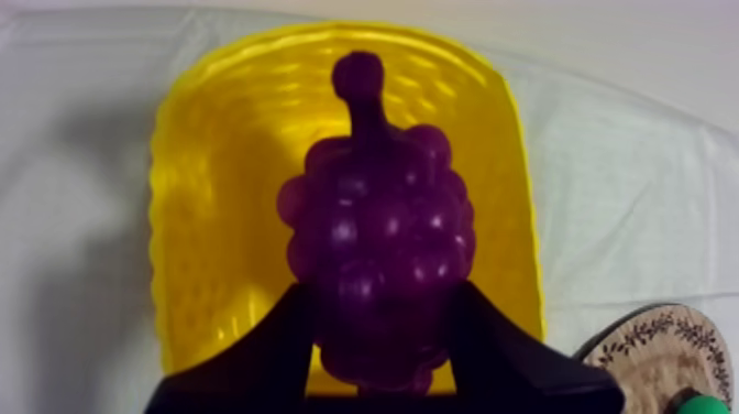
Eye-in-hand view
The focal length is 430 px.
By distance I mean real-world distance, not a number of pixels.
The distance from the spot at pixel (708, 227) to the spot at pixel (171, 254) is 0.515 m.
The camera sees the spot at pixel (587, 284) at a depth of 0.334 m.
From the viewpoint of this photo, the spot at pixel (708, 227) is 0.370 m away.
